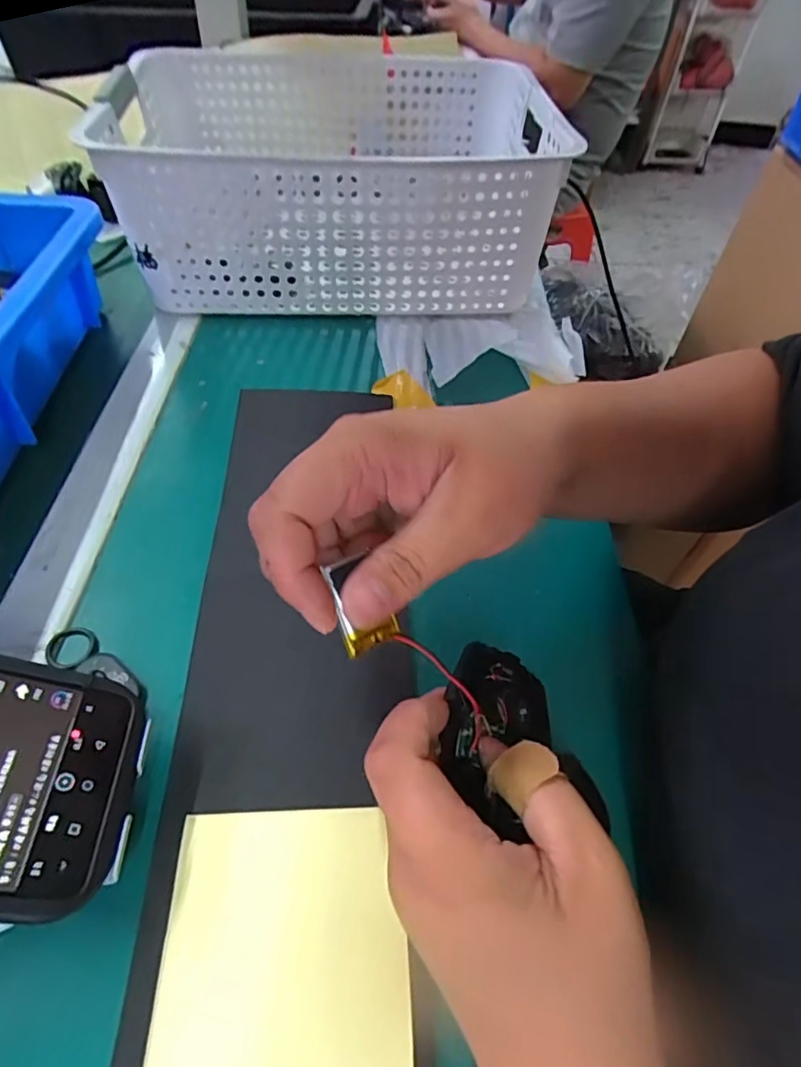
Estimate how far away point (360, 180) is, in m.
0.44
